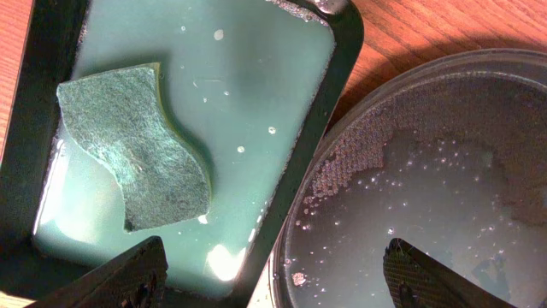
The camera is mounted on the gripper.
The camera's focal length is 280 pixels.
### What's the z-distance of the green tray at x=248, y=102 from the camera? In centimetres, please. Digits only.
21.6

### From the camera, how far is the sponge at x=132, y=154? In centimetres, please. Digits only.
19.4

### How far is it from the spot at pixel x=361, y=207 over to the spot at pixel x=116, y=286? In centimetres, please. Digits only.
21.2

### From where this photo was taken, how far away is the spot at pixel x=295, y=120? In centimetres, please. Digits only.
22.3

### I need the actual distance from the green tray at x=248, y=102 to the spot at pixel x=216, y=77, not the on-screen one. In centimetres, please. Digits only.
3.0

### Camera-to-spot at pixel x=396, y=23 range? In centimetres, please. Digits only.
21.7

